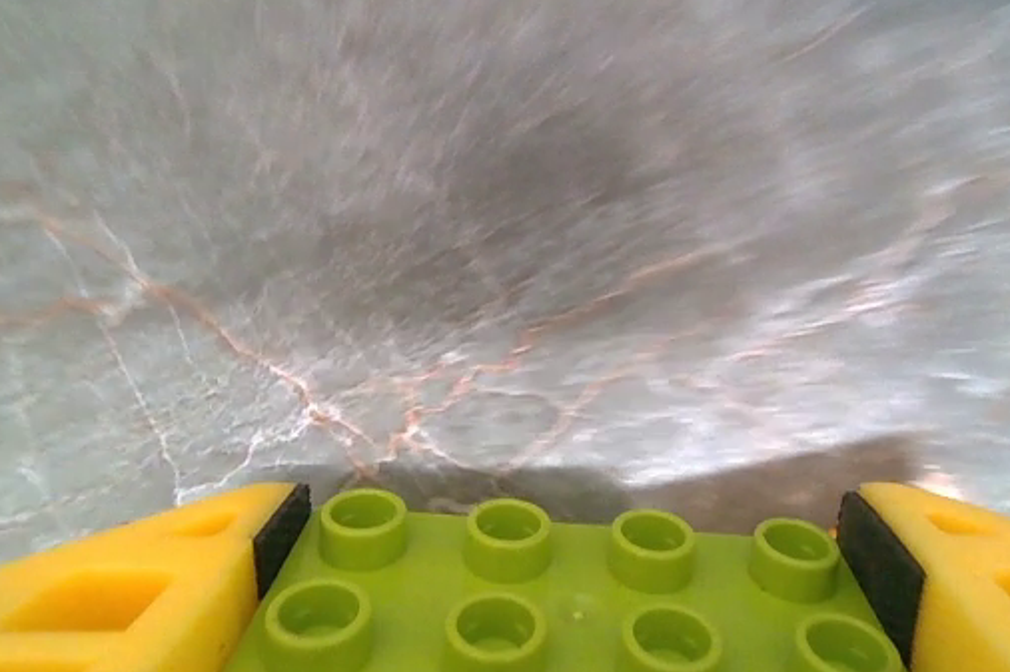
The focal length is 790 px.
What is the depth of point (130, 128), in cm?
12.8
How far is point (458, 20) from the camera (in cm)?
13.0
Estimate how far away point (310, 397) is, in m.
0.137
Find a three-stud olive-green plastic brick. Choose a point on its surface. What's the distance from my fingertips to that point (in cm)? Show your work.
Where the fingertips would meet: at (573, 525), depth ≈ 9.4 cm
Three-stud olive-green plastic brick: at (398, 611), depth ≈ 7.9 cm
Ahead = object depth − fingertip depth = 7.9 − 9.4 = -1.5 cm
Right of the fingertips ≈ -1.8 cm
Down from the fingertips ≈ 0.3 cm
Distance = √(ahead² + right² + down²) = √((-1.5)² + (-1.8)² + 0.3²) = 2.4 cm
